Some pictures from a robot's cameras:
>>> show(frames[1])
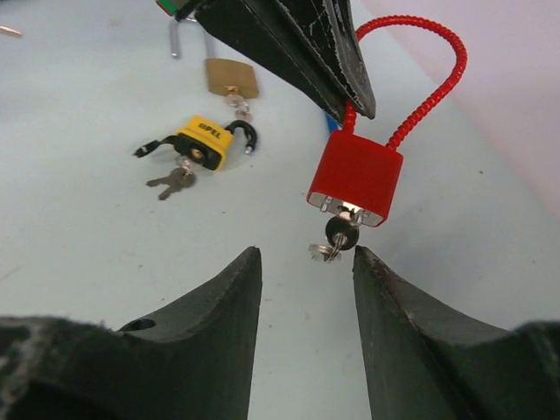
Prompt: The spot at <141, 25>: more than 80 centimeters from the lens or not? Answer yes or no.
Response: no

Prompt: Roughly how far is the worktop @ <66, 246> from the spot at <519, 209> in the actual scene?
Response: The distance from the worktop @ <66, 246> to the spot at <519, 209> is 56.0 centimeters.

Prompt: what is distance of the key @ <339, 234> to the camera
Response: The key @ <339, 234> has a depth from the camera of 14.9 centimeters.

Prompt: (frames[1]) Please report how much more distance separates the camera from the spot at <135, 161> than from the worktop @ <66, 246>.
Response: Compared with the worktop @ <66, 246>, the spot at <135, 161> is farther from the lens by 5.6 centimeters.

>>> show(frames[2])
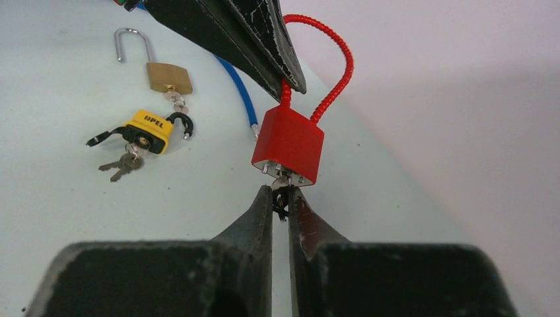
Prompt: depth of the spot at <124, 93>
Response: Looking through the camera, the spot at <124, 93> is about 36.0 centimeters away.

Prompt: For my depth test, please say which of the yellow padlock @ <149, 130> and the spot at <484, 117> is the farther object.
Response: In terms of distance to the camera, between the yellow padlock @ <149, 130> and the spot at <484, 117> the larger belongs to the spot at <484, 117>.

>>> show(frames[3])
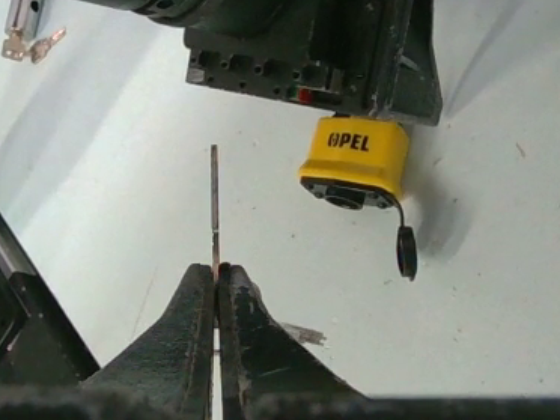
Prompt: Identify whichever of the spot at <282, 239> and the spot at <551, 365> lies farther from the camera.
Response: Between the spot at <282, 239> and the spot at <551, 365>, the greater distance from the camera belongs to the spot at <282, 239>.

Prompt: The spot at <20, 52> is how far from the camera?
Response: The camera sees the spot at <20, 52> at a depth of 52.8 centimeters.

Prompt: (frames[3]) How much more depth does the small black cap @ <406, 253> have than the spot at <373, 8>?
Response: Depth-wise, the small black cap @ <406, 253> exceeds the spot at <373, 8> by 6.0 centimeters.

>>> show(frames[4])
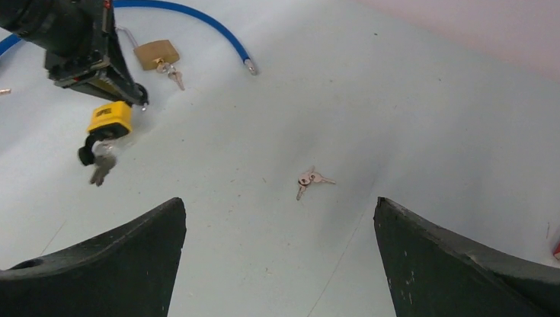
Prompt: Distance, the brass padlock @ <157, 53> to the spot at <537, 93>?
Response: The direct distance between the brass padlock @ <157, 53> and the spot at <537, 93> works out to 60.5 centimeters.

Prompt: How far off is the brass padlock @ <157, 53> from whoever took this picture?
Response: Relative to the camera, the brass padlock @ <157, 53> sits at a depth of 49.9 centimeters.

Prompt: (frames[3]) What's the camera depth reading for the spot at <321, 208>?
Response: From where the picture was taken, the spot at <321, 208> is about 34.5 centimeters away.

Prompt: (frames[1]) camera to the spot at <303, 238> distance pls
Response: The spot at <303, 238> sits 36.6 centimeters from the camera.

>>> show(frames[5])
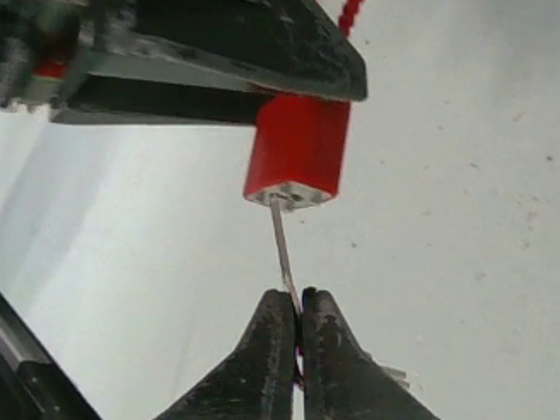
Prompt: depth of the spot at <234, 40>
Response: From the viewpoint of this photo, the spot at <234, 40> is 18.7 centimeters away.

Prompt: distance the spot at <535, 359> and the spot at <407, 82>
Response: The spot at <535, 359> and the spot at <407, 82> are 13.0 centimeters apart.

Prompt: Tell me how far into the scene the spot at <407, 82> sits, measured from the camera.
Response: In camera coordinates, the spot at <407, 82> has a depth of 31.4 centimeters.

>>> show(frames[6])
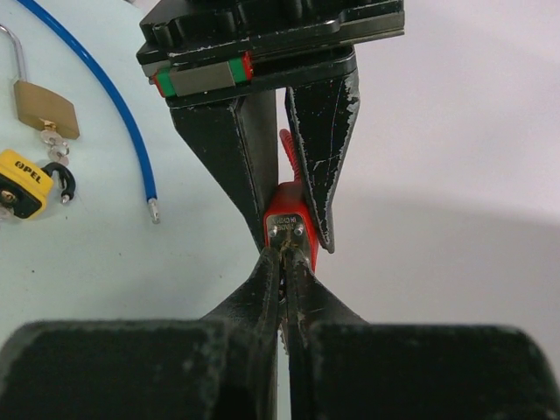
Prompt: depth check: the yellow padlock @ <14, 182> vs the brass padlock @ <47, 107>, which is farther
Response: Of the two, the yellow padlock @ <14, 182> and the brass padlock @ <47, 107>, the farther is the brass padlock.

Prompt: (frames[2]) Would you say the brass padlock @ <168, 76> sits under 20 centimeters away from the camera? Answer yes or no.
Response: no

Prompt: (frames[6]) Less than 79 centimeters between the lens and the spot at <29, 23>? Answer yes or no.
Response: yes

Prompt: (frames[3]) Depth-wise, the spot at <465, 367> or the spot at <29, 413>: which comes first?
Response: Between the spot at <465, 367> and the spot at <29, 413>, the lens is nearest to the spot at <29, 413>.

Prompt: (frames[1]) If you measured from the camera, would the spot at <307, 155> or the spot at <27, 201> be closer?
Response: Comparing the spot at <307, 155> and the spot at <27, 201>, the smaller distance from the camera belongs to the spot at <27, 201>.

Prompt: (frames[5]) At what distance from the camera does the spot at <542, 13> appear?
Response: The camera depth at the spot at <542, 13> is 28.0 centimeters.

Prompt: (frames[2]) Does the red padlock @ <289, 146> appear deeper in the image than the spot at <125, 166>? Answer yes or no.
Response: no

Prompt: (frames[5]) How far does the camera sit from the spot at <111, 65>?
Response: Seen from the camera, the spot at <111, 65> lies at a depth of 17.0 centimeters.

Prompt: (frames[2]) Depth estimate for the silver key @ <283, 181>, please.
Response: Measured from the camera, the silver key @ <283, 181> is 14.1 centimeters away.

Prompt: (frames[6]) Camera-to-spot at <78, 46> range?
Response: From where the picture was taken, the spot at <78, 46> is about 48.4 centimeters away.

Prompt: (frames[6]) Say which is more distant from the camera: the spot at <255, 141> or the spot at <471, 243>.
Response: Of the spot at <255, 141> and the spot at <471, 243>, the more distant from the viewpoint is the spot at <471, 243>.

